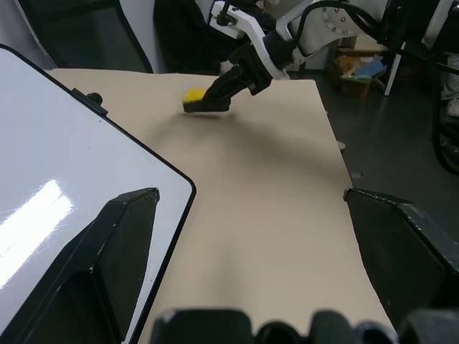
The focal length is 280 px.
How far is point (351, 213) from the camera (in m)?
0.100
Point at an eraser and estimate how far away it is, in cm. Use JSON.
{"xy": [194, 95], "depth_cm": 42.6}
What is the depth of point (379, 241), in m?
0.081
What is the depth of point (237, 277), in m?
0.200
